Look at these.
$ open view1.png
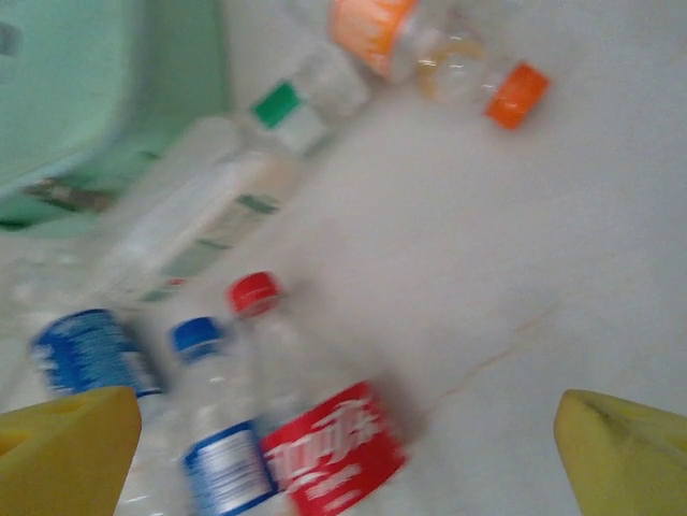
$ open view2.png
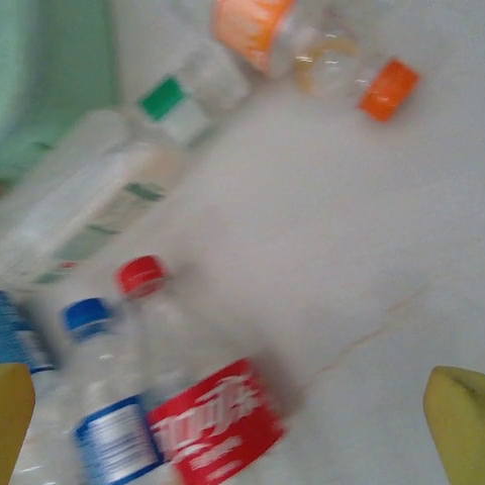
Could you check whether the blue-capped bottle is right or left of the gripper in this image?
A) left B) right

A)

